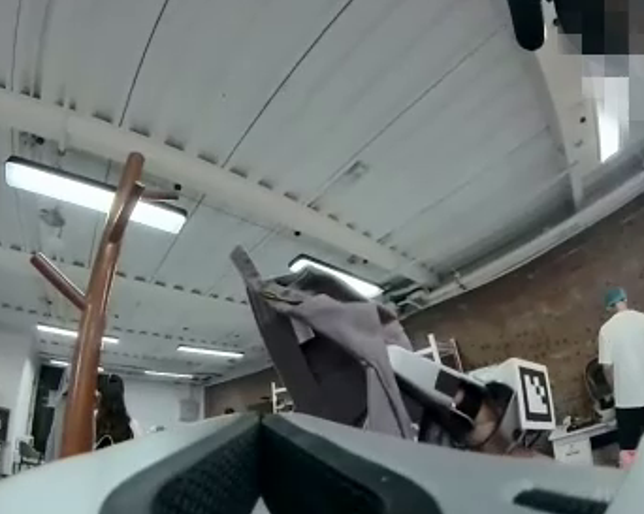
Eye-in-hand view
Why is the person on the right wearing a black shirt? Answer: The person on the right is actually wearing a white shirt, not a black one.
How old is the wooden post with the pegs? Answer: The photo can't tell me how old the wooden post is.
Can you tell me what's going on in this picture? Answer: It's a low, upward-looking view of an indoor workspace with a white ceiling and long lights, a brown wooden post with pegs, a draped grey cloth, a white box with a black-and-white marker, and a person standing on the right.
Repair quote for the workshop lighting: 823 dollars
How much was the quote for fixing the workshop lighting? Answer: The quote was 823 dollars.
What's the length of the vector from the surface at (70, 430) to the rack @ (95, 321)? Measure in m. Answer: 0.13 meters
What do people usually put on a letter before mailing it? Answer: A postage stamp
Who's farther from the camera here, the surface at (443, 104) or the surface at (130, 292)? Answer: the surface at (130, 292)
